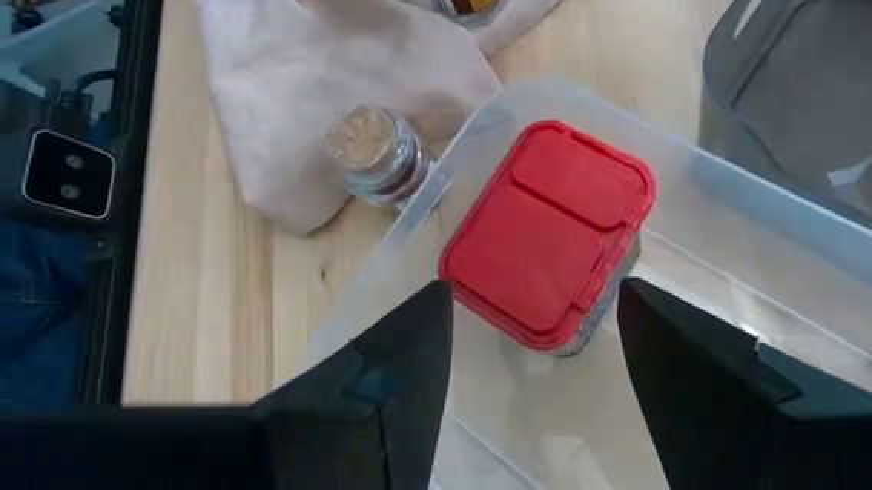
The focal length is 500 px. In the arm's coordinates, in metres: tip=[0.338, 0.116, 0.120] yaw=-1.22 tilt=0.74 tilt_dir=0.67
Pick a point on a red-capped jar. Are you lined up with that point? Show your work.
Red-capped jar: pixel (541, 252)
Spot straight below the gripper: (561, 318)
Gap right in the picture ≈ -0.004 m
Gap up in the picture ≈ 0.020 m
Picture right, in the arm's axes = (cos(yaw), sin(yaw)) = (cos(-1.22), sin(-1.22)) = (0.344, -0.939)
Picture up, in the arm's axes = (-sin(yaw), cos(yaw)) = (0.939, 0.344)
Move = gap right · picture right + gap up · picture up = -0.004 · (0.344, -0.939) + 0.020 · (0.939, 0.344) = (0.017, 0.011) m
New position = tip + move = (0.338, 0.116) + (0.017, 0.011) = (0.355, 0.127) m
Distance to move = √(0.017² + 0.011²) = 0.02025 m
Lined up (within 0.02 m)? 0.02025 ≥ 0.02, so no
